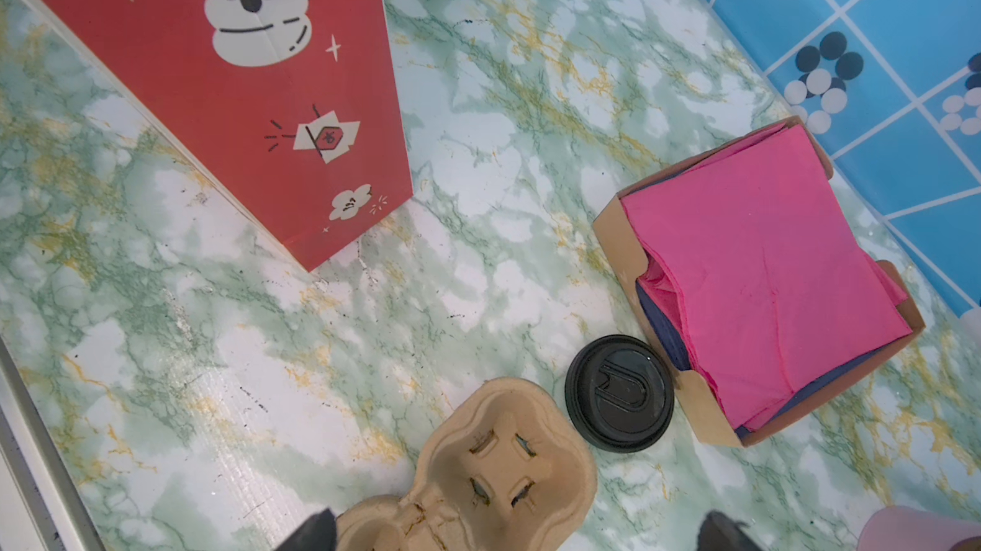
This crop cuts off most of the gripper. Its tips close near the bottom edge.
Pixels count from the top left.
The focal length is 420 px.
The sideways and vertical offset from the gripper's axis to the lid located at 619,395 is 9.2 centimetres right and 12.7 centimetres down.
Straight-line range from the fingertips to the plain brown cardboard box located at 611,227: 30.5 centimetres.
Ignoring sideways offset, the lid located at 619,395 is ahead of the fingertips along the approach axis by 20.9 centimetres.
